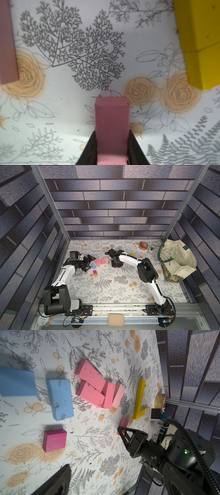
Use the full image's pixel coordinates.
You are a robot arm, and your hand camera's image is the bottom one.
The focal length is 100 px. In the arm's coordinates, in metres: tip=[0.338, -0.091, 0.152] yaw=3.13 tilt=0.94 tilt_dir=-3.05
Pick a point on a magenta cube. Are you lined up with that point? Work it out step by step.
Magenta cube: pixel (54, 440)
Spot straight below the gripper: (56, 427)
Offset right in the picture ≈ -0.012 m
Offset up in the picture ≈ -0.014 m
Picture right, in the arm's axes = (cos(yaw), sin(yaw)) = (cos(3.13), sin(3.13)) = (-1.000, 0.012)
Picture up, in the arm's axes = (-sin(yaw), cos(yaw)) = (-0.012, -1.000)
Move = offset right × picture right + offset up × picture up = -0.012 × (-1.000, 0.012) + (-0.014) × (-0.012, -1.000) = (0.012, 0.014) m
New position = tip + move = (0.338, -0.091) + (0.012, 0.014) = (0.350, -0.077) m
Distance to move = √(0.012² + 0.014²) = 0.018 m
Lined up (within 0.02 m)? 0.018 < 0.02, so yes
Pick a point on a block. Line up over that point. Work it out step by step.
Block: pixel (124, 422)
Spot straight below the gripper: (56, 427)
Offset right in the picture ≈ 0.202 m
Offset up in the picture ≈ -0.068 m, after correcting for the viewing angle (in raw pixels, the point is above the landing spot)
Picture right, in the arm's axes = (cos(yaw), sin(yaw)) = (cos(3.13), sin(3.13)) = (-1.000, 0.012)
Picture up, in the arm's axes = (-sin(yaw), cos(yaw)) = (-0.012, -1.000)
Move = offset right × picture right + offset up × picture up = 0.202 × (-1.000, 0.012) + (-0.068) × (-0.012, -1.000) = (-0.201, 0.070) m
New position = tip + move = (0.338, -0.091) + (-0.201, 0.070) = (0.137, -0.021) m
Distance to move = √((-0.201)² + 0.070²) = 0.213 m
Lined up before the move (within 0.02 m)? 0.213 ≥ 0.02, so no
